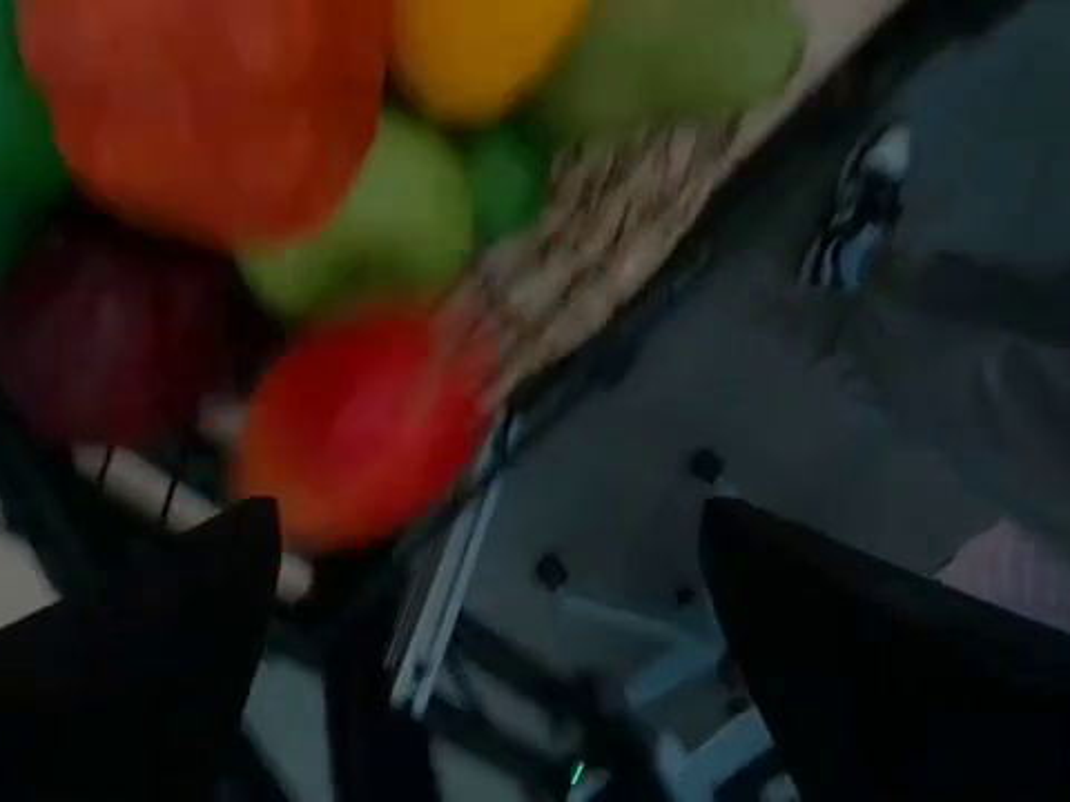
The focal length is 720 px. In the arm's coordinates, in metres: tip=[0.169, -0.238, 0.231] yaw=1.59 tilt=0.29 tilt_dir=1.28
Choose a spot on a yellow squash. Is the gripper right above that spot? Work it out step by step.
Yellow squash: pixel (475, 45)
Going straight down, the gripper lands at: (381, 346)
Error right in the picture ≈ 0.028 m
Error up in the picture ≈ 0.069 m
Picture right, in the arm's axes = (cos(yaw), sin(yaw)) = (cos(1.59), sin(1.59)) = (-0.019, 1.000)
Picture up, in the arm's axes = (-sin(yaw), cos(yaw)) = (-1.000, -0.019)
Move = error right · picture right + error up · picture up = 0.028 · (-0.019, 1.000) + 0.069 · (-1.000, -0.019) = (-0.070, 0.027) m
New position = tip + move = (0.169, -0.238) + (-0.070, 0.027) = (0.099, -0.211) m
Length of the move = √((-0.070)² + 0.027²) = 0.075 m
Lined up (within 0.02 m)? 0.075 ≥ 0.02, so no
